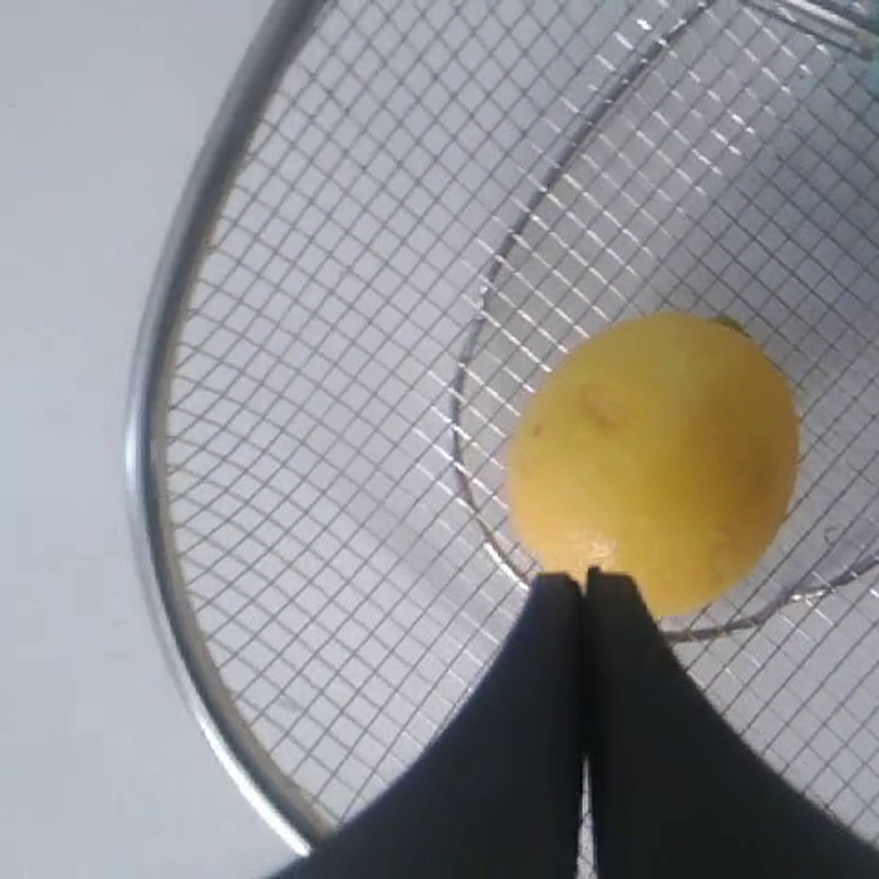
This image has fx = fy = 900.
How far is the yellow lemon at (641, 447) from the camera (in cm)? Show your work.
True size ~ 5.5 cm
Edges: (530, 399), (787, 510)
Size in the image = sqrt((787 - 530)**2 + (510 - 399)**2) = 280 px
Distance = focal length * true size / size in the image = 900 * 5.5 / 280 = 17.7 cm
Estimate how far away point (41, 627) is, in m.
0.230
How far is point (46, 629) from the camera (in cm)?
23.0
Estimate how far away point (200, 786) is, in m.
0.232
